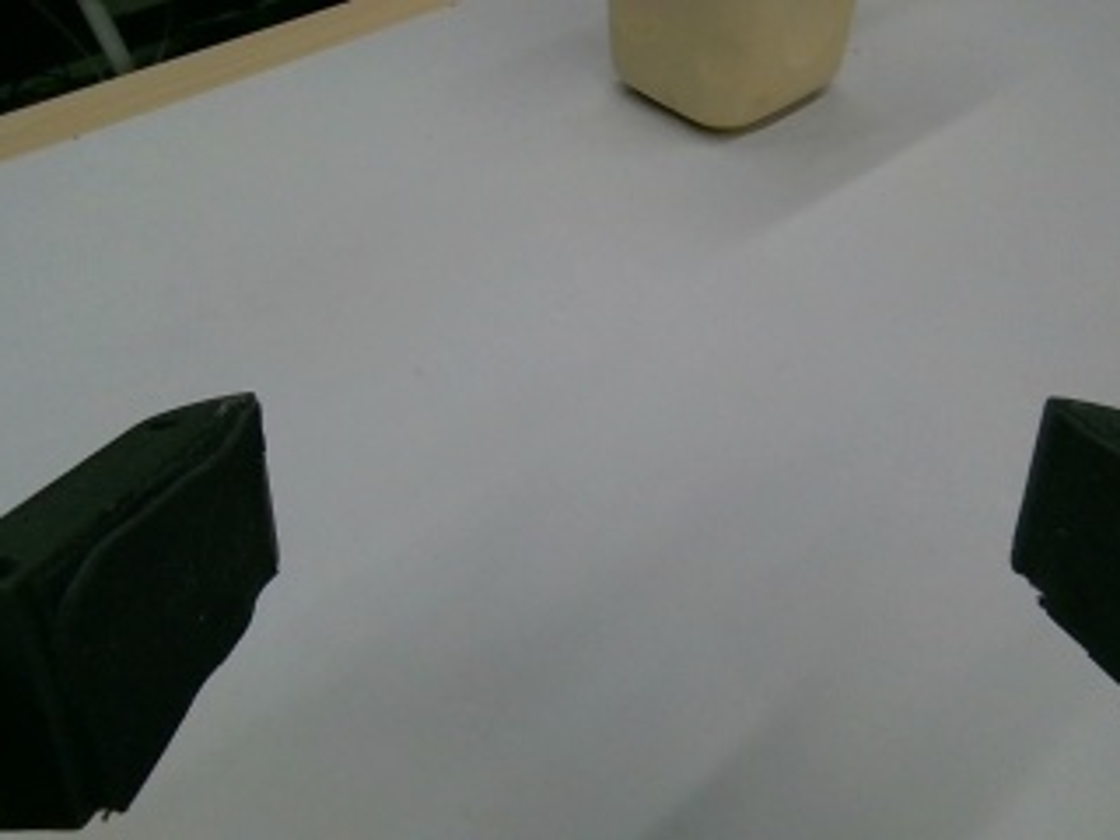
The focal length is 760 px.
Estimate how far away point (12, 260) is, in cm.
26.8
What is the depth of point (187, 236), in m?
0.28
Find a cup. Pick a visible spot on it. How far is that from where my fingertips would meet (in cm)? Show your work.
Where the fingertips would meet: at (660, 463), depth ≈ 11.2 cm
Cup: at (736, 61), depth ≈ 28.2 cm
Ahead = object depth - fingertip depth = 28.2 - 11.2 = 17.0 cm
Right of the fingertips ≈ 4.5 cm
Down from the fingertips ≈ -14.0 cm
Total distance = √(ahead² + right² + down²) = √(17.0² + 4.5² + (-14.0)²) = 22.5 cm
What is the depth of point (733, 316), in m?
0.24
